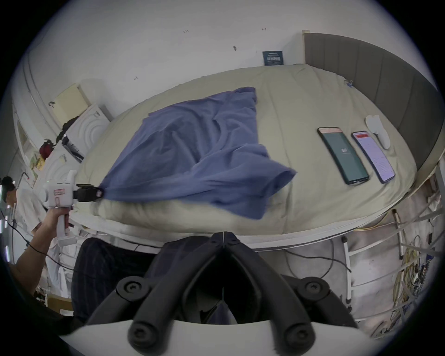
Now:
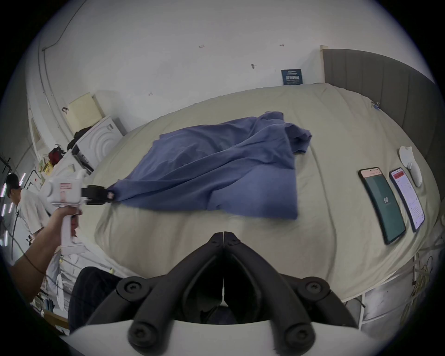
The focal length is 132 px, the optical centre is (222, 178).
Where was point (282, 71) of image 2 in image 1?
[263, 52]
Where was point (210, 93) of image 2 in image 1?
[194, 74]
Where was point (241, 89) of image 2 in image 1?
[223, 70]
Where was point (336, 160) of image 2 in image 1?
[297, 121]
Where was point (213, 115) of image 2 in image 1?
[196, 93]
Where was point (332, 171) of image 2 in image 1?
[293, 128]
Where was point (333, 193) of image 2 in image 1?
[291, 143]
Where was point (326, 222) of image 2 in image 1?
[285, 161]
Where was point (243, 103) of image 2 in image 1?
[223, 82]
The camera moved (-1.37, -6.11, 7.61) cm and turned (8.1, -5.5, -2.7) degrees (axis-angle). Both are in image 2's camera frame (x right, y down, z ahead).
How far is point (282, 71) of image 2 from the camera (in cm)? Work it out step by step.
In image 1: (263, 52)
Lens distortion: too large to triangulate
Depth ≈ 74.6 cm
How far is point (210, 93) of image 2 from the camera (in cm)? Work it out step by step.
In image 1: (194, 74)
Lens distortion: too large to triangulate
Depth ≈ 98.0 cm
